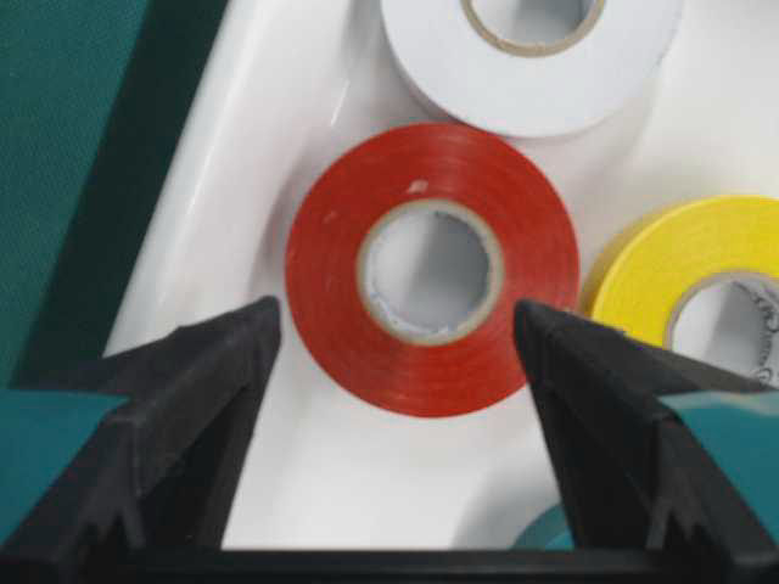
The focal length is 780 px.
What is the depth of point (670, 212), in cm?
19.1
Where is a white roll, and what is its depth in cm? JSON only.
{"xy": [531, 90], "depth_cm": 19.3}
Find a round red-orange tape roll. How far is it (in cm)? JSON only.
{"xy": [442, 169], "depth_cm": 19.4}
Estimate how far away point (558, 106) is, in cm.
19.3
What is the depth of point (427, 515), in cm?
21.7
